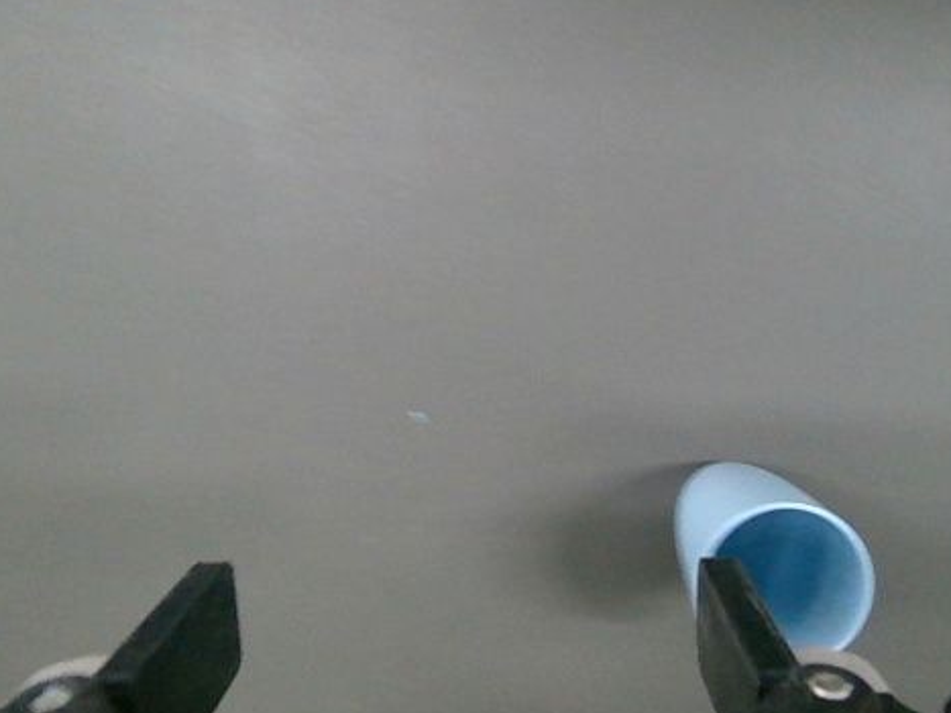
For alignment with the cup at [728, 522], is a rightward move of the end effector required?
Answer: yep
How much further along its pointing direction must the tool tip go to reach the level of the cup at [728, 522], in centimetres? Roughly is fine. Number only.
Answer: 18
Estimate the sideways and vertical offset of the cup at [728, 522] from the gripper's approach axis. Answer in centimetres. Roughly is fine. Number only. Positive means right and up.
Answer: [10, -5]
